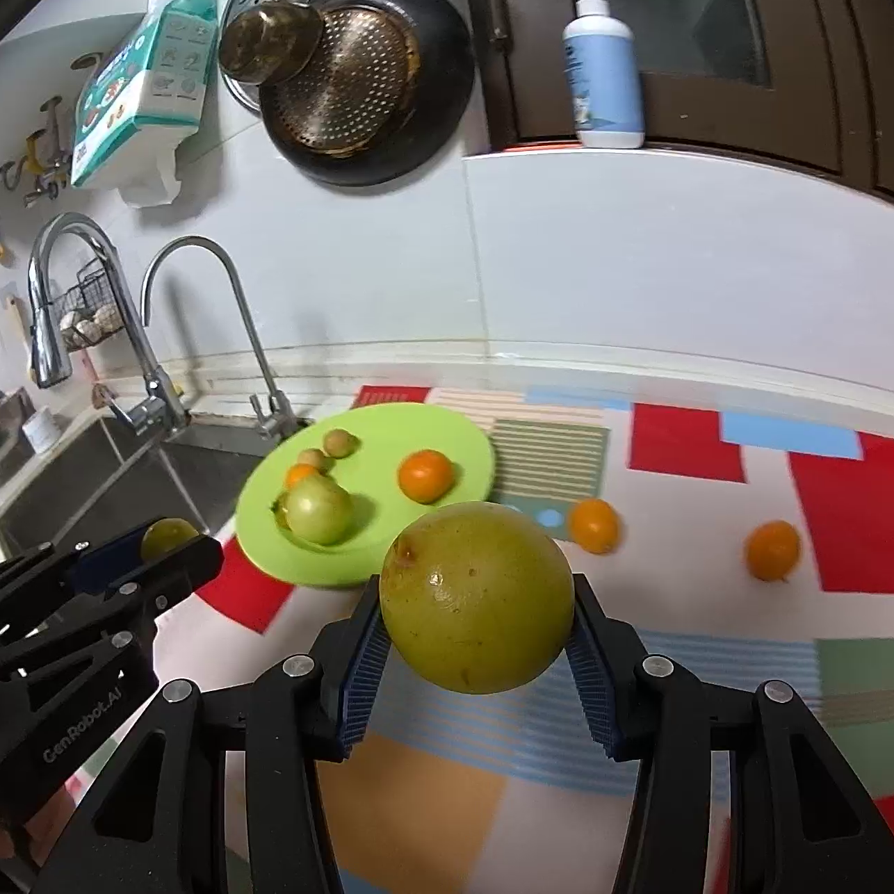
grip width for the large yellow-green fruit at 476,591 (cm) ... 4.6
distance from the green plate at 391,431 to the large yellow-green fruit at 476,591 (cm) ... 32.8
